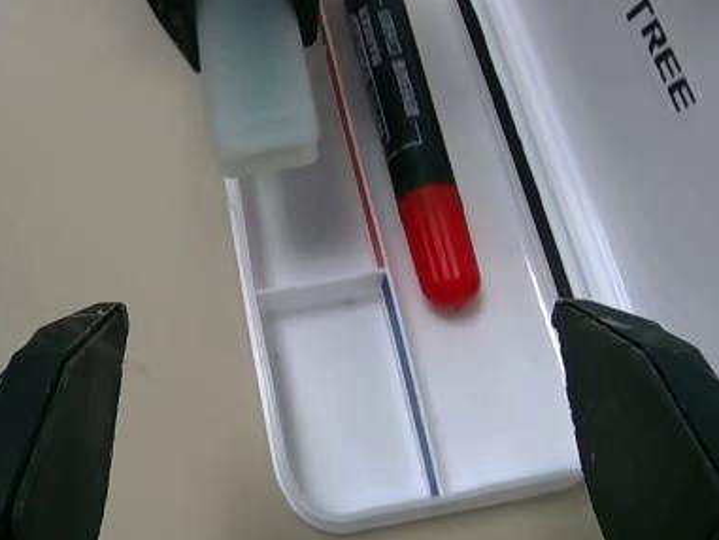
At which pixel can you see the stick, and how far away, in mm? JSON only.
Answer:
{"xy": [250, 61], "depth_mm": 176}

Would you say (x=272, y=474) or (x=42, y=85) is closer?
(x=272, y=474)

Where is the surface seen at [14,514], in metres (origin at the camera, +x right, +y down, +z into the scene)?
(-0.035, 0.025, 0.071)

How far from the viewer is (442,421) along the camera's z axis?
0.633ft

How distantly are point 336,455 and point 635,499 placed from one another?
0.103m

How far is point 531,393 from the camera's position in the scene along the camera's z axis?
0.646 ft

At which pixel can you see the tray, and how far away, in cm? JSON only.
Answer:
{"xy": [316, 503], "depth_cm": 18.4}

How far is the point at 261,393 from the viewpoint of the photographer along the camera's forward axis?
195 millimetres

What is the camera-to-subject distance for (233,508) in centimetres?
18.6

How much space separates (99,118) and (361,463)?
13.6 cm

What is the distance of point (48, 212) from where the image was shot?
218mm

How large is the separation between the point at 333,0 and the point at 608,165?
0.107 meters

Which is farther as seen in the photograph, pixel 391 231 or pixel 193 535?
pixel 391 231

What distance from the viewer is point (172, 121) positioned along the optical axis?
23.2 cm

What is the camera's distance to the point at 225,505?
18.6 centimetres

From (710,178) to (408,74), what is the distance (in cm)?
9.2

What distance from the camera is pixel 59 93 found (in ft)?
0.771

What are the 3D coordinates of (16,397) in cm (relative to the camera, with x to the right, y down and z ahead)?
(-4.1, 1.5, 8.4)
